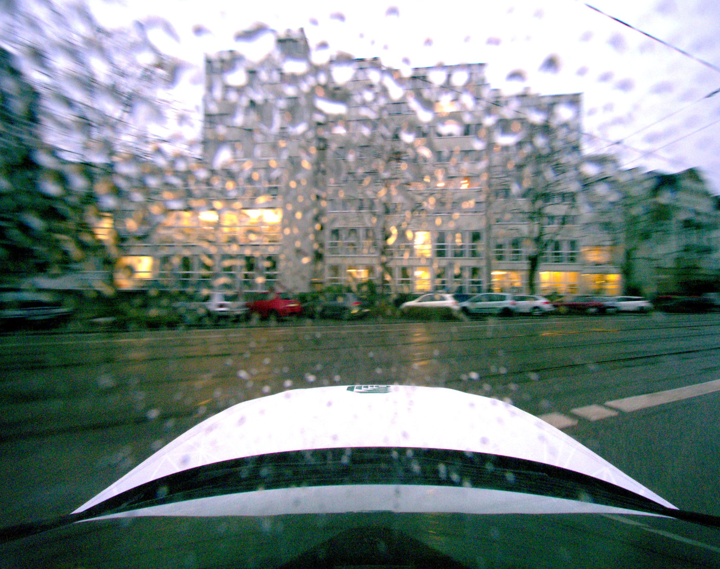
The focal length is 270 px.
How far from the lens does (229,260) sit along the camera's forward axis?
69.5ft

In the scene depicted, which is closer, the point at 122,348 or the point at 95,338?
the point at 122,348

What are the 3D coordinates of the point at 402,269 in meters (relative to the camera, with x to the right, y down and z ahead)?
(4.73, -1.67, 33.70)

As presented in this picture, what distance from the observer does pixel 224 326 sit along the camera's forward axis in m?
10.9

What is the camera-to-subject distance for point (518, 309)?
1735cm

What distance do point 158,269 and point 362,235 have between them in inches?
704

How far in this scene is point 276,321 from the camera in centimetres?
1304

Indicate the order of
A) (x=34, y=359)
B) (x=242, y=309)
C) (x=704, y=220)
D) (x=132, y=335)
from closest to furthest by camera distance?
1. (x=34, y=359)
2. (x=132, y=335)
3. (x=242, y=309)
4. (x=704, y=220)

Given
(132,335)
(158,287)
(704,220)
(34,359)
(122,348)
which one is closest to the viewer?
(34,359)

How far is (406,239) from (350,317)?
2141 cm

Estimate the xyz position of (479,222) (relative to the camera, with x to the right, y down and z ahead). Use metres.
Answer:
(11.87, -6.22, 27.96)

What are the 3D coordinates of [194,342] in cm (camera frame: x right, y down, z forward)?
(-465, 159, 735)

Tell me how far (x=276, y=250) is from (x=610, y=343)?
19733 mm

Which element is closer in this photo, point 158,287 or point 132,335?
point 132,335

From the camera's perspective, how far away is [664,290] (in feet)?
125

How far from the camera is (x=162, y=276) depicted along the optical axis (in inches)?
896

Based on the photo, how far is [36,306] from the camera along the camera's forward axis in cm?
953

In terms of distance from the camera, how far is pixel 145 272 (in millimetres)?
22206

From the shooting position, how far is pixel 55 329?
951cm

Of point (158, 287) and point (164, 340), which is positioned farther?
point (158, 287)

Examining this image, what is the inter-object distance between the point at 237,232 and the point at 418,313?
15745 millimetres

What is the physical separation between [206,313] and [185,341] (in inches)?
196

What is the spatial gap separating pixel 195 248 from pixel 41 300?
41.6 feet
